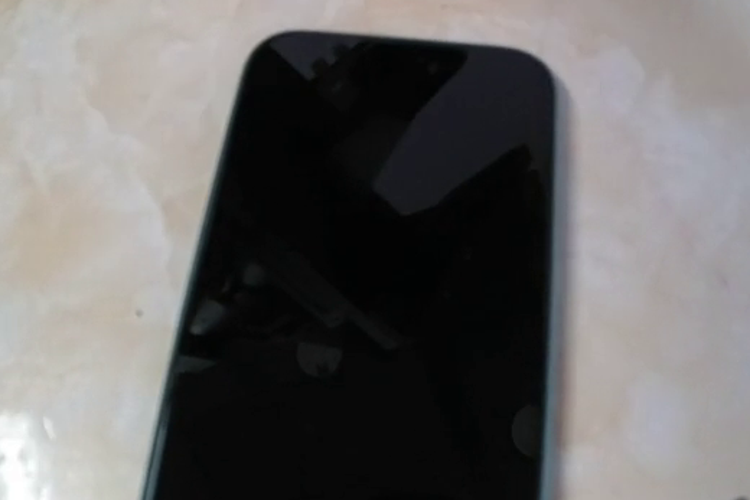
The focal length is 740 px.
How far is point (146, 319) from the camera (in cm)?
14.5
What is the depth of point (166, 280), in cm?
14.9
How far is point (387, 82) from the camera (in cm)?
16.2
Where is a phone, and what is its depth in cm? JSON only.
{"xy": [361, 378], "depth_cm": 13.2}
